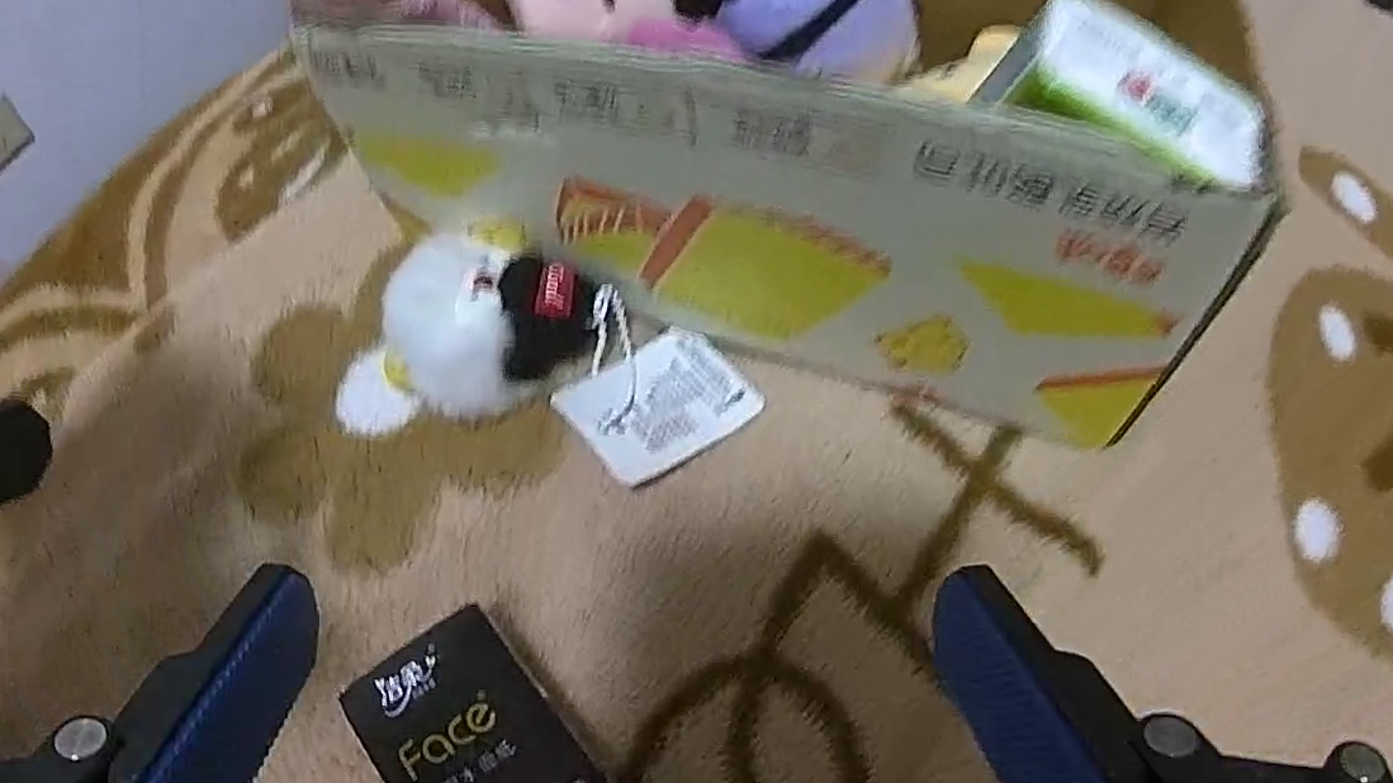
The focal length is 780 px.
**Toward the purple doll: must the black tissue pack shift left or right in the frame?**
right

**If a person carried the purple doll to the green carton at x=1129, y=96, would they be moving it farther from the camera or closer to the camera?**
closer

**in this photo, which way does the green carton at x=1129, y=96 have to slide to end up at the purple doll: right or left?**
left

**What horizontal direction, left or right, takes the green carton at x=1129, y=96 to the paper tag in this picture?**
left

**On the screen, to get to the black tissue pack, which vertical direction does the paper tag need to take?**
down

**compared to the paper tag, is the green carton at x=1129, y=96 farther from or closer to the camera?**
closer

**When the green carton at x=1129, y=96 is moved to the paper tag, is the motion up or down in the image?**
down

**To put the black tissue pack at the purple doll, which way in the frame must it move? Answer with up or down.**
up

